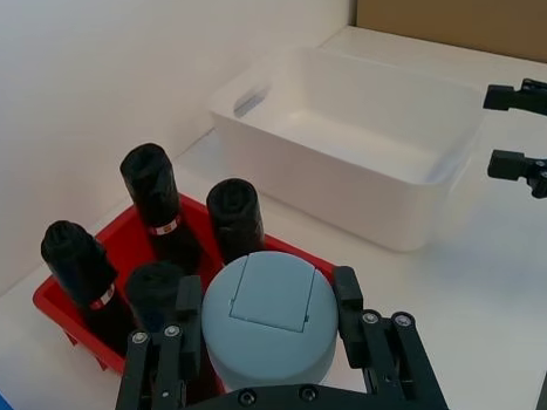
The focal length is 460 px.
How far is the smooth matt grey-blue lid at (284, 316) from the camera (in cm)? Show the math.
Real size ≈ 4.9 cm
Edge pixels: (203, 324), (336, 312)
Size in the image = √((336 - 203)² + (324 - 312)²) = 134 px
Depth = focal length · real size / size in the image = 460 · 4.9 / 134 = 16.8 cm
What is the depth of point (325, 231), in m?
0.547
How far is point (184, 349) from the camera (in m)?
0.154
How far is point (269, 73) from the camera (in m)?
0.671
